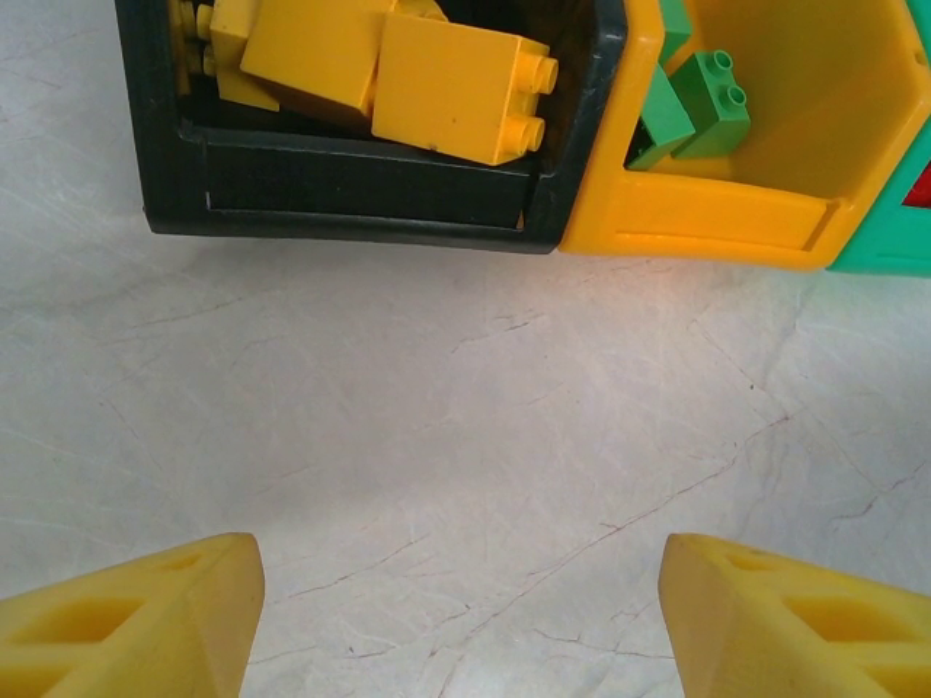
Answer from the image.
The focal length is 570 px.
Operator question: how far should I jog the arm left/right and up/down to center on the green bin at (886, 239)?
166 millimetres right, 15 millimetres up

Project the fingertip-to-green bin at (886, 239) vector onto the approach axis: how long is it?
148 millimetres

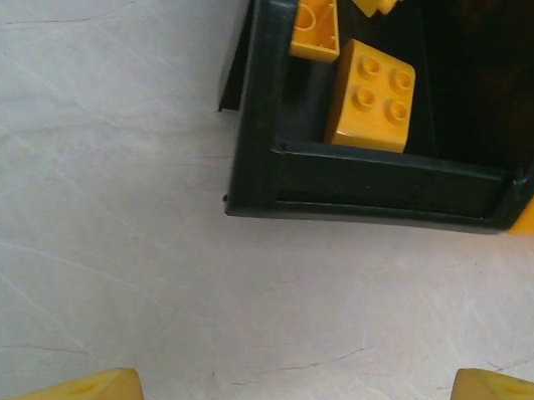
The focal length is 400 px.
Operator question: how far should I jog the arm left/right and up/down to center on the yellow brick at (372, 94)?
32 millimetres right, 56 millimetres up

Project the fingertip-to-yellow brick at (372, 94) vector onto the approach axis: how long is it?
108 millimetres

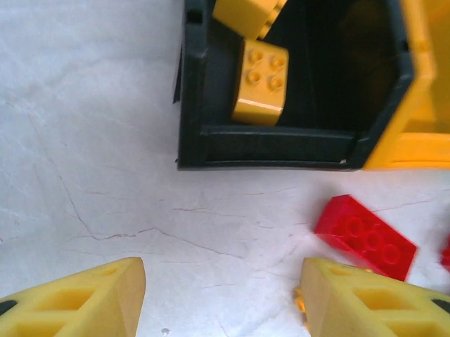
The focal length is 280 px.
Operator question: how far should I jog the arm left/right and up/down to center on the black bin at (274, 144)?
30 millimetres right, 16 millimetres up

Project the fingertip-to-lone red brick vector onto the approach axis: how long is it?
76 millimetres

